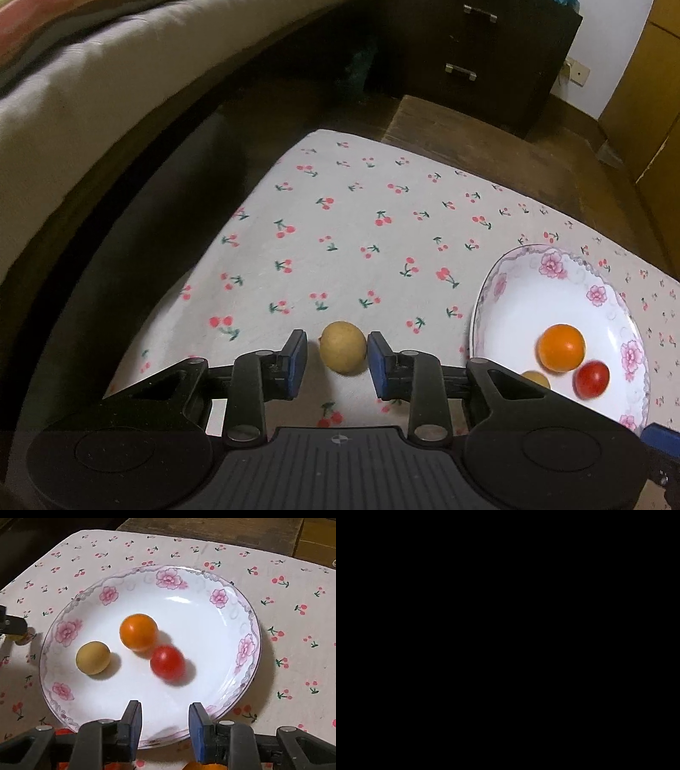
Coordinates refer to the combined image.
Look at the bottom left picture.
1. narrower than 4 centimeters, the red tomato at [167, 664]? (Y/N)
Y
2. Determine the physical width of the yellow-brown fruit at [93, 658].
I'd estimate 3.1 centimeters.
